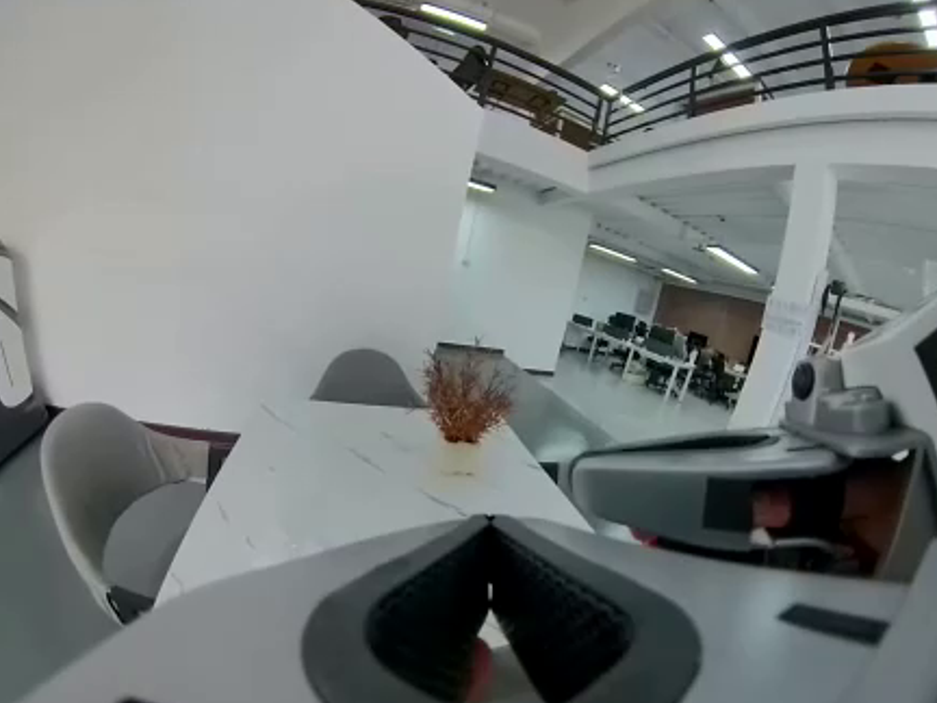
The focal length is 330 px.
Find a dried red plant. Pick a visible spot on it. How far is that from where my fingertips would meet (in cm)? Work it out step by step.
Where the fingertips would meet: at (509, 502), depth: about 11.0 cm
Dried red plant: at (467, 389), depth: about 63.2 cm
Forward = object depth - fingertip depth = 63.2 - 11.0 = 52.2 cm
Right of the fingertips: about -4.6 cm
Down from the fingertips: about 2.0 cm
Distance = sqrt(forward^2 + right^2 + down^2) = sqrt(52.2^2 + (-4.6)^2 + 2.0^2) = 52.4 cm
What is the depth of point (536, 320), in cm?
500.1
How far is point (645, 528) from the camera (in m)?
0.110
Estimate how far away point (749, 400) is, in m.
1.663
